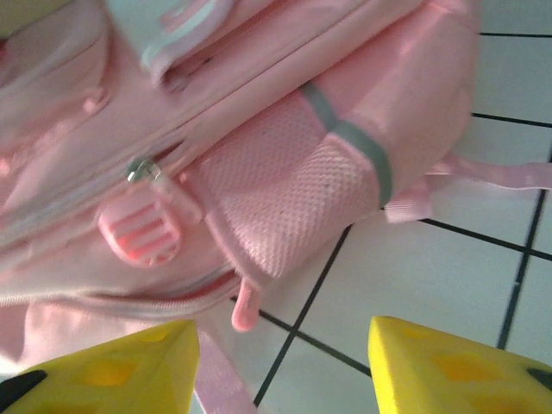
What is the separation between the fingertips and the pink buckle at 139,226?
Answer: around 10.9 cm
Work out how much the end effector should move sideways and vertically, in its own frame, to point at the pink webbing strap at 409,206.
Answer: right 8.1 cm; down 2.1 cm
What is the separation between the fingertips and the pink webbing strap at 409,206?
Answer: around 15.1 cm
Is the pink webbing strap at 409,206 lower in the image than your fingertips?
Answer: no
